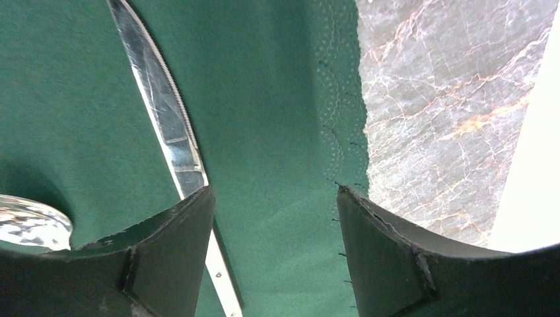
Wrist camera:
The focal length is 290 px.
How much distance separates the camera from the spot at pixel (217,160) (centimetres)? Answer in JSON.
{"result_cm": 16.6}
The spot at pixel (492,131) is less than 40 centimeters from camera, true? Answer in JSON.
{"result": true}
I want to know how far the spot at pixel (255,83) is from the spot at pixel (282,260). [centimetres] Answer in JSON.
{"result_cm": 13.4}
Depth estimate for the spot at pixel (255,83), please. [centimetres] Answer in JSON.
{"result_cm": 15.1}
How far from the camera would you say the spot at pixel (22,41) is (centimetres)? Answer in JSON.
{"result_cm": 12.1}
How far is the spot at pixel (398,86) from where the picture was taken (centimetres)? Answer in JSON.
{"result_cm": 17.4}
